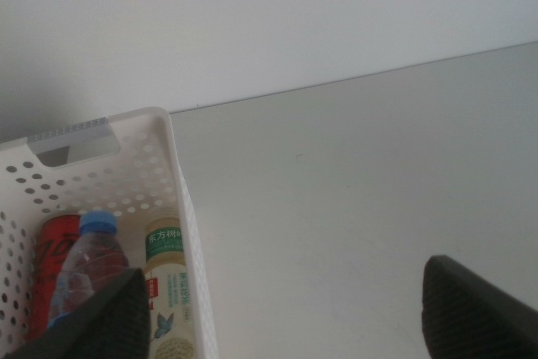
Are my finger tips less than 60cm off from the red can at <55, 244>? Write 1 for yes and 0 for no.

1

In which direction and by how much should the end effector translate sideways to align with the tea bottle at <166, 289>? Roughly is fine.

Around 4in left.

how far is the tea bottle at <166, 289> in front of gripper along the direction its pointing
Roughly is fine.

Looks like 9in.

